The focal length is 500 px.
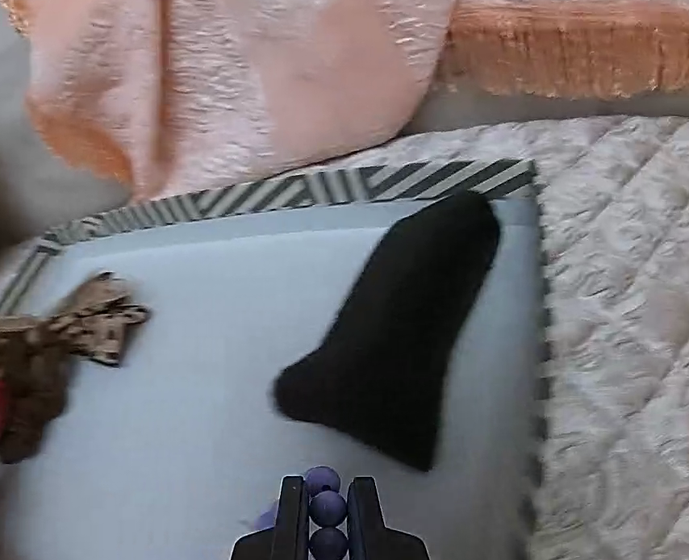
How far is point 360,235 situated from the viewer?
9.76 inches

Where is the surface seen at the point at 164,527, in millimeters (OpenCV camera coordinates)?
(-70, 95, 167)

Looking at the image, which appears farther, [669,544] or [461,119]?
[461,119]

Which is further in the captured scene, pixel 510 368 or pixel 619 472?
pixel 510 368

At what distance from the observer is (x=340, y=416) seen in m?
0.16

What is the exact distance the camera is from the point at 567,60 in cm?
24.0

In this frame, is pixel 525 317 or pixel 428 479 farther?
pixel 525 317

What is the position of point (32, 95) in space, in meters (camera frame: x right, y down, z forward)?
(-0.225, -0.148, 0.301)

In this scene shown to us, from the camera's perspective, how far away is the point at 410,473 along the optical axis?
155 mm

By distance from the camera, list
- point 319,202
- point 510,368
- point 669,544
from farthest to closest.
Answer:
point 319,202, point 510,368, point 669,544

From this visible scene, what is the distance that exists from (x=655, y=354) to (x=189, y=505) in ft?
0.62

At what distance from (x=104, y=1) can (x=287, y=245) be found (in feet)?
0.69

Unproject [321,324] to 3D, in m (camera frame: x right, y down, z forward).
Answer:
(-0.010, 0.019, 0.215)

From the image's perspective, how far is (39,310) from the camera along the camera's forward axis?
0.31 metres

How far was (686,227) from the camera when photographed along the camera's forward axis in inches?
7.61

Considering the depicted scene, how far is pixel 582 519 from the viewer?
0.424 ft

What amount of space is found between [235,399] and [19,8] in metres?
0.38

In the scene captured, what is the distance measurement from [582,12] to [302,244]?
202mm

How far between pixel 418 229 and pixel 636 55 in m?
0.18

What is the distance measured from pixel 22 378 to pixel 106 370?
53mm

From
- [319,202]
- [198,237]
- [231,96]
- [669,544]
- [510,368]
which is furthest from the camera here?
[231,96]

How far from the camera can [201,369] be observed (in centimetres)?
22.0

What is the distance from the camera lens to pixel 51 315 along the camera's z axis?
10.05 inches
